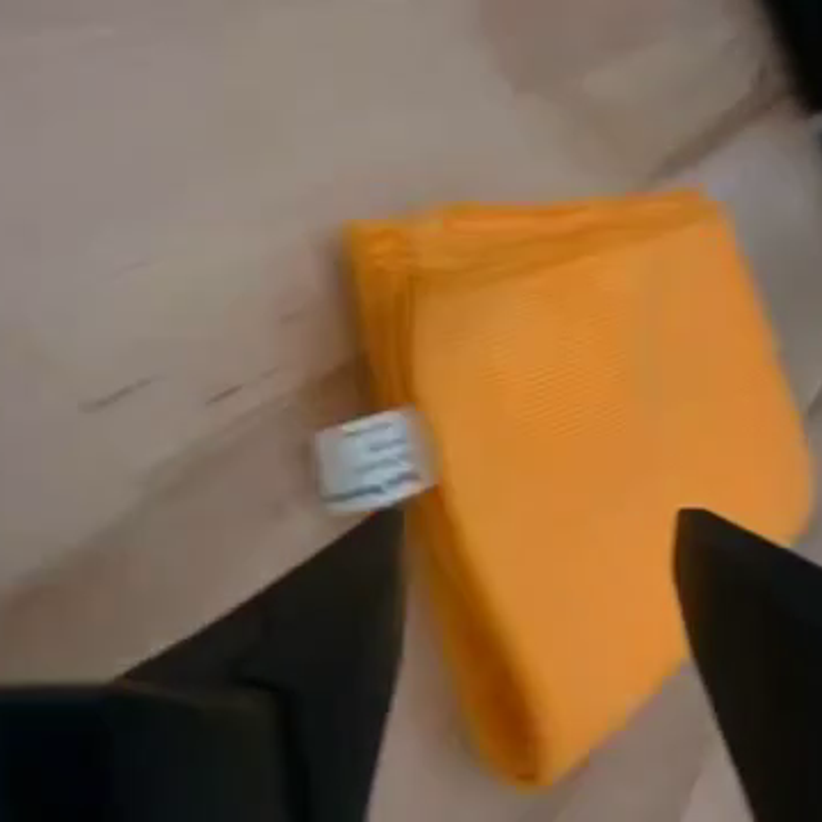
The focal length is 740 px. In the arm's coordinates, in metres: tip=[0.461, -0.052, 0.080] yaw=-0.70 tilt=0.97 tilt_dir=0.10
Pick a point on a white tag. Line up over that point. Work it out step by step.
White tag: pixel (371, 460)
Going straight down, the gripper lands at: (279, 577)
Offset right in the picture ≈ 0.014 m
Offset up in the picture ≈ 0.026 m
Picture right, in the arm's axes = (cos(yaw), sin(yaw)) = (cos(-0.70), sin(-0.70)) = (0.765, -0.644)
Picture up, in the arm's axes = (-sin(yaw), cos(yaw)) = (0.644, 0.765)
Move = offset right * picture right + offset up * picture up = 0.014 * (0.765, -0.644) + 0.026 * (0.644, 0.765) = (0.027, 0.011) m
Goal = tip + move = (0.461, -0.052) + (0.027, 0.011) = (0.488, -0.041) m
Length of the move = sqrt(0.027^2 + 0.011^2) = 0.029 m
Already lined up (within 0.02 m)? 0.029 >= 0.02, so no
